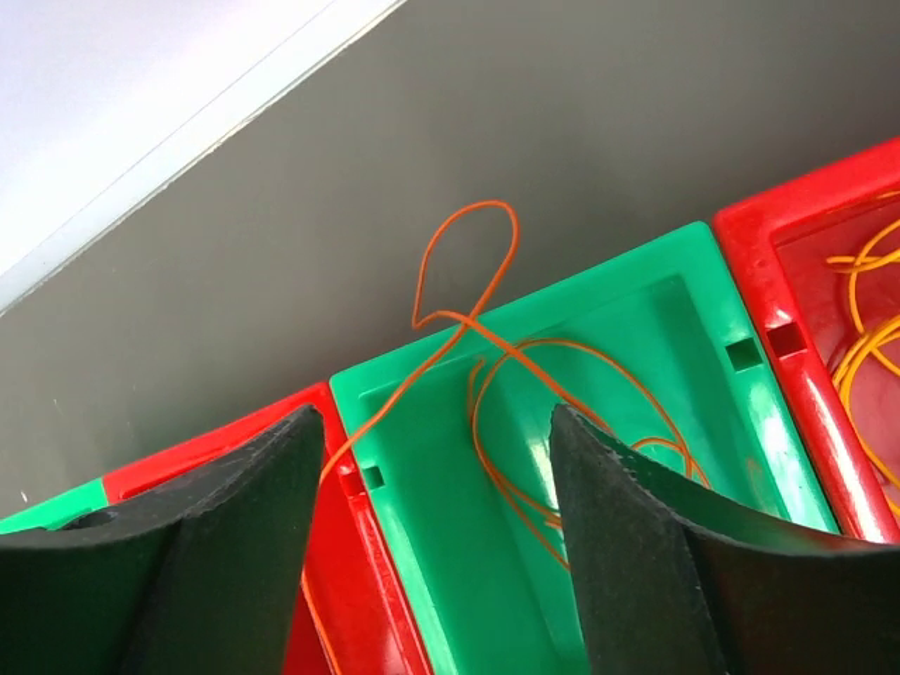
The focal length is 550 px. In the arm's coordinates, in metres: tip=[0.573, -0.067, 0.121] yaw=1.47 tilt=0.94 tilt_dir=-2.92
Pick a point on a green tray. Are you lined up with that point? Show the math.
Green tray: pixel (661, 308)
Where the gripper would land if lowered straight down: (525, 390)
Offset right in the picture: about 0.055 m
Offset up in the picture: about 0.034 m
Picture right, in the arm's axes = (cos(yaw), sin(yaw)) = (cos(1.47), sin(1.47)) = (0.101, 0.995)
Picture up, in the arm's axes = (-sin(yaw), cos(yaw)) = (-0.995, 0.101)
Move = offset right * picture right + offset up * picture up = 0.055 * (0.101, 0.995) + 0.034 * (-0.995, 0.101) = (-0.028, 0.058) m
Goal = tip + move = (0.573, -0.067) + (-0.028, 0.058) = (0.545, -0.009) m
Length of the move = sqrt((-0.028)^2 + 0.058^2) = 0.064 m
Lined up (within 0.02 m)? 0.064 >= 0.02, so no
